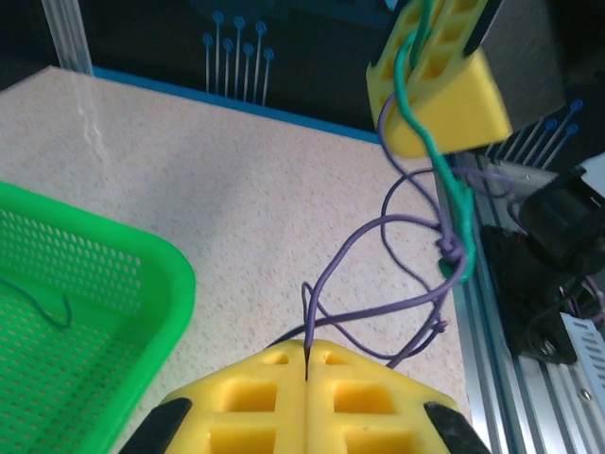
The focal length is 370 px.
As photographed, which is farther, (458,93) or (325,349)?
(458,93)

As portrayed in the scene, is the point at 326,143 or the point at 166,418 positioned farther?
the point at 326,143

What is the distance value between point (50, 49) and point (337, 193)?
1.872 ft

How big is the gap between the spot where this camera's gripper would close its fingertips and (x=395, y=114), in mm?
89

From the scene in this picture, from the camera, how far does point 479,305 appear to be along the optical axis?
1.394 feet

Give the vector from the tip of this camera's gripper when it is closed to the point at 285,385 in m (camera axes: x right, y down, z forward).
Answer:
(-0.004, -0.004, -0.024)

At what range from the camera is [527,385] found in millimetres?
357

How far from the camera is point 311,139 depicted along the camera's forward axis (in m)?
0.62

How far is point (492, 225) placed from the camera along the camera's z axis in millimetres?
522

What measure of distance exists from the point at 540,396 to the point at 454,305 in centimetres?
11.4

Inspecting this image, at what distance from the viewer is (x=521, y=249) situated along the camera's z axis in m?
0.41

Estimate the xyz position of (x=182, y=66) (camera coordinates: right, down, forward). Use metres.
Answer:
(-0.220, -0.294, 0.673)

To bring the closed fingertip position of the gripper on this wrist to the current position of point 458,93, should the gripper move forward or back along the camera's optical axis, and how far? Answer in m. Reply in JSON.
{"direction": "forward", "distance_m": 0.025}

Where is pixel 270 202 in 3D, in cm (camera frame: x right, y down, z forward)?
(-4.2, -3.1, 49.0)

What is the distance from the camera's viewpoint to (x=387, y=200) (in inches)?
20.74

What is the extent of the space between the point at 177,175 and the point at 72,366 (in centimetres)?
27.1

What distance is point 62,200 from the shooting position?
1.410ft

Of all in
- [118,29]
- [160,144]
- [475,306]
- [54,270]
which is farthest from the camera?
[118,29]

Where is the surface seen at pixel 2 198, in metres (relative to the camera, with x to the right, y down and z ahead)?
(-0.244, -0.023, 0.296)

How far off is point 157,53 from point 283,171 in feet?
1.16

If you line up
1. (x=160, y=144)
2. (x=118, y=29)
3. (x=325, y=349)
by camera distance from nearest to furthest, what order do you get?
1. (x=325, y=349)
2. (x=160, y=144)
3. (x=118, y=29)

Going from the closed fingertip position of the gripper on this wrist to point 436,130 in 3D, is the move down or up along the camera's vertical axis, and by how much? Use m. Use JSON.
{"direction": "up", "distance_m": 0.068}

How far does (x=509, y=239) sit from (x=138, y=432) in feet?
1.79

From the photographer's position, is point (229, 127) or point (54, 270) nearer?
point (54, 270)

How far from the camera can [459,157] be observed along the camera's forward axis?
659mm

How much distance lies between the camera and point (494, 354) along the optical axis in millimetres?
380
